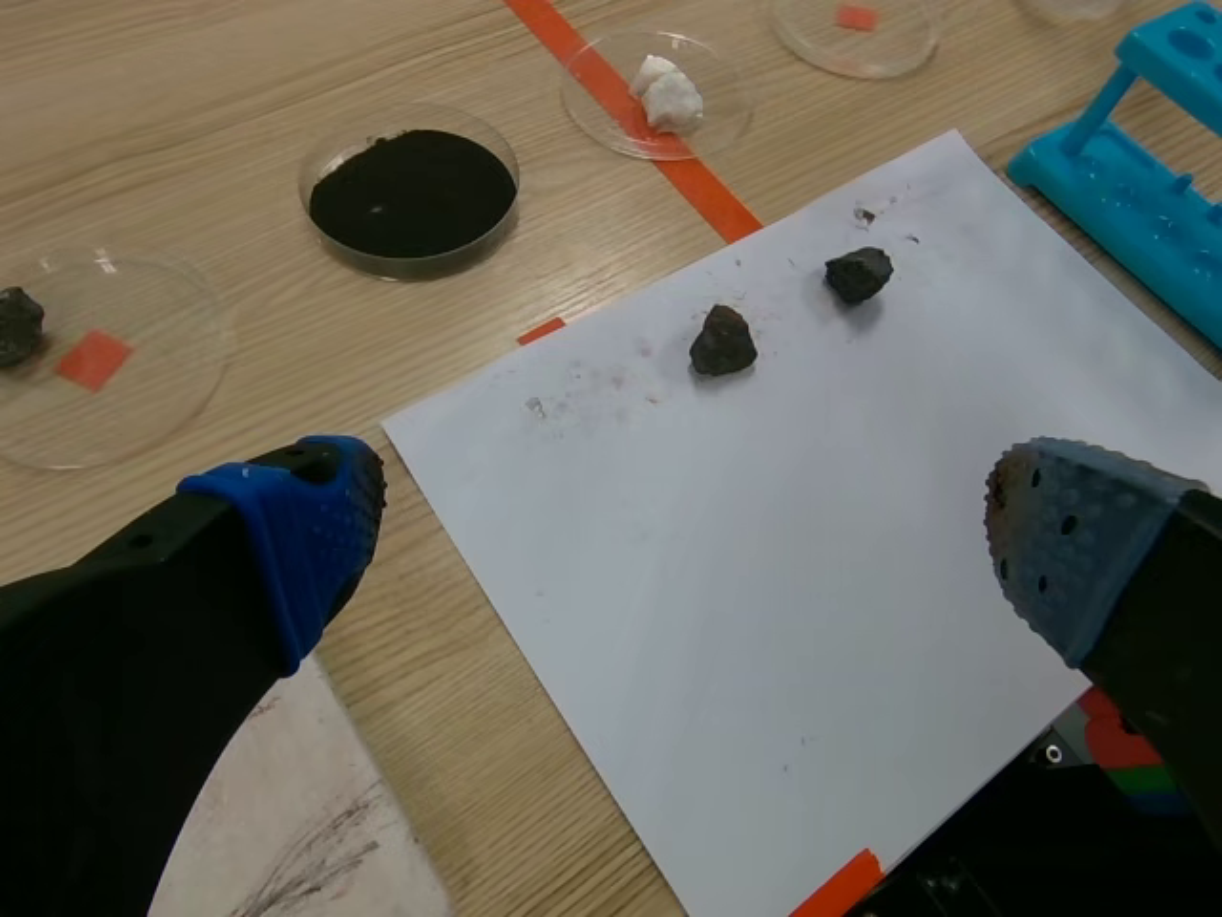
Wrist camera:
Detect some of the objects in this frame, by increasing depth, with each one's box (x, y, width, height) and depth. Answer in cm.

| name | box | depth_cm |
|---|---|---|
| black rock | [0, 287, 44, 82] | 25.5 |
| white paper sheet | [386, 134, 836, 783] | 26.0 |
| orange tape | [55, 331, 77, 63] | 26.6 |
| glass petri dish | [0, 248, 233, 222] | 27.0 |
| black rock | [689, 304, 69, 72] | 27.3 |
| black rock | [825, 246, 69, 60] | 29.3 |
| black powder | [309, 130, 208, 128] | 31.0 |
| orange tape | [504, 0, 258, 243] | 32.3 |
| glass petri dish | [298, 103, 221, 178] | 32.4 |
| blue test tube rack | [1008, 2, 214, 346] | 32.7 |
| white rock | [642, 71, 61, 63] | 33.5 |
| white rock | [630, 55, 48, 44] | 34.2 |
| glass petri dish | [561, 31, 191, 129] | 35.3 |

